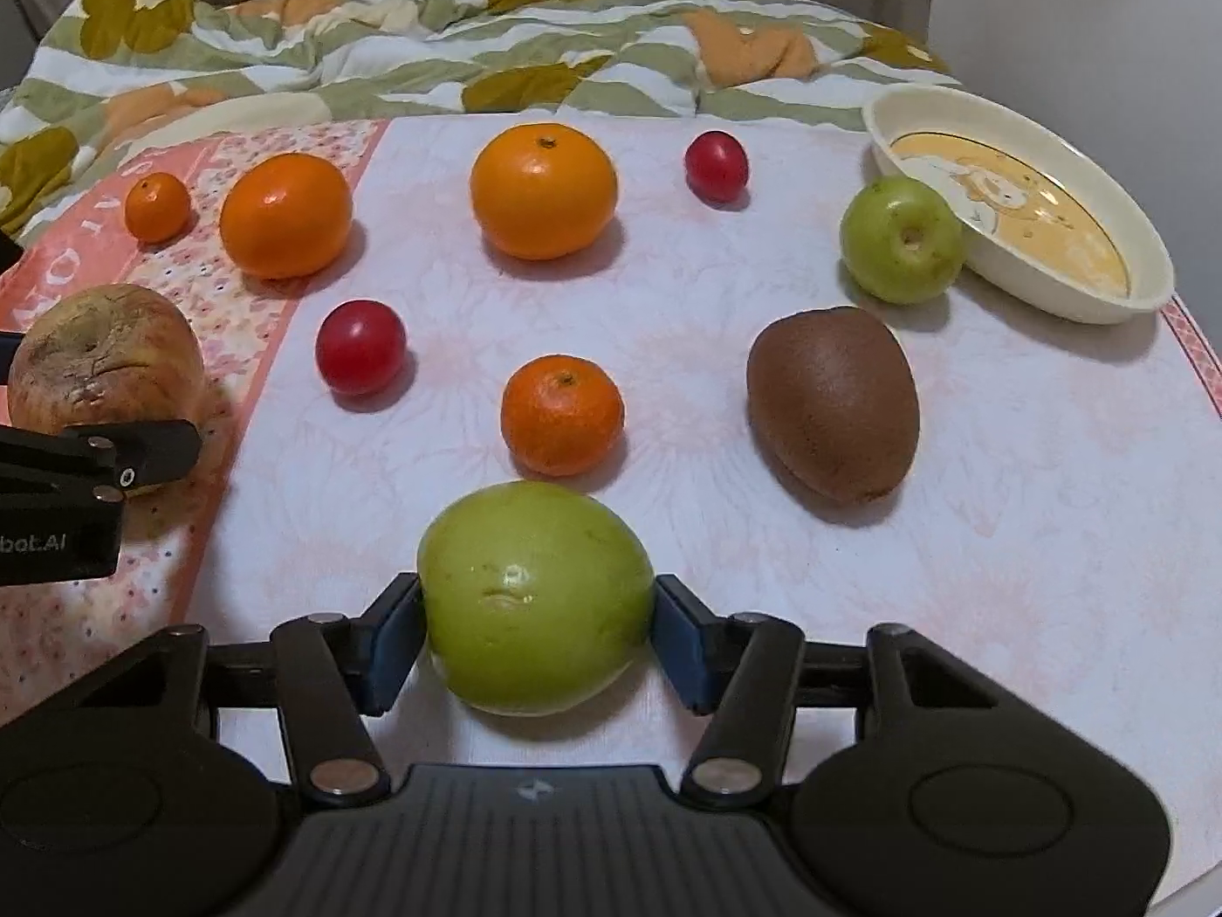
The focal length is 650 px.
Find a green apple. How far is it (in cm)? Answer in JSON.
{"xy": [535, 583], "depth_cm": 11.7}
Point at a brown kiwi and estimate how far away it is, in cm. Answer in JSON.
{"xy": [831, 390], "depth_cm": 17.1}
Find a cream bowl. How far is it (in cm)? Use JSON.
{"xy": [899, 111], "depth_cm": 30.1}
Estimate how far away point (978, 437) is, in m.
0.20
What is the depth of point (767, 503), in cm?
18.9
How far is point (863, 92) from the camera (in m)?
0.73
